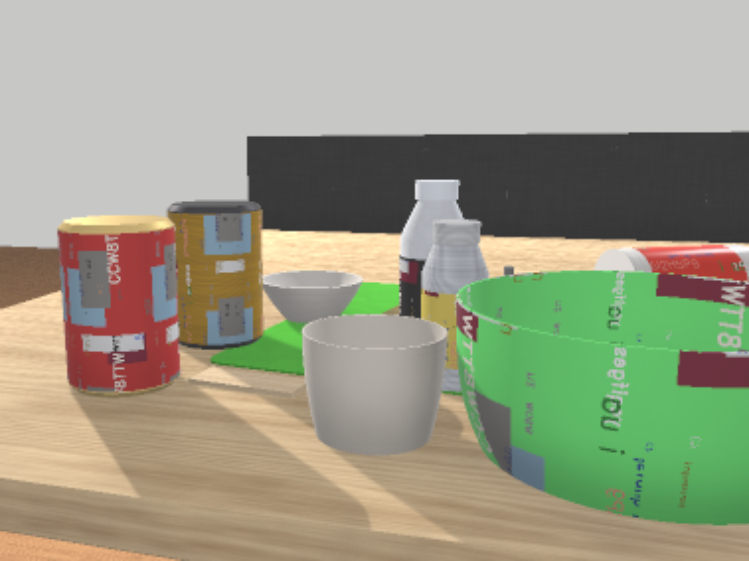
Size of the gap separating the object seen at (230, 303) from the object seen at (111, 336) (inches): 1.7
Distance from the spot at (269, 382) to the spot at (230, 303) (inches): 3.9
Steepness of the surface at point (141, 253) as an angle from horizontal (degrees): 90
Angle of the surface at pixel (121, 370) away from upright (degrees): 0
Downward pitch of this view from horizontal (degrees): 10
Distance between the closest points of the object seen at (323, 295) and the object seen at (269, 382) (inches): 5.2
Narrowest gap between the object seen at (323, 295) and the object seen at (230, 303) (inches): 0.9
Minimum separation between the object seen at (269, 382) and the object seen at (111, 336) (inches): 0.3
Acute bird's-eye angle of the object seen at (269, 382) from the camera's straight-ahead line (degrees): 71
